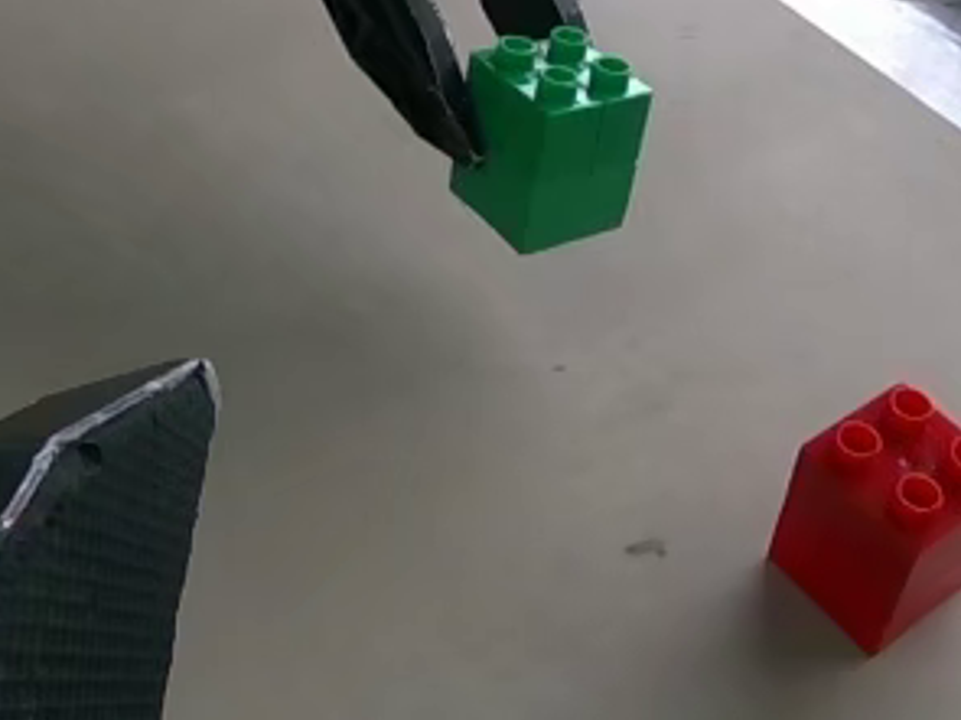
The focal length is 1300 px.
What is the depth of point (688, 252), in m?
0.32
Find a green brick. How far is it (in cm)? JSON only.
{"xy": [558, 105], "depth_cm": 27.2}
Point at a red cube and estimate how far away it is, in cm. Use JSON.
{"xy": [890, 506], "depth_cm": 23.0}
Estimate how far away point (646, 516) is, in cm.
26.5
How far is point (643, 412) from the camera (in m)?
0.28
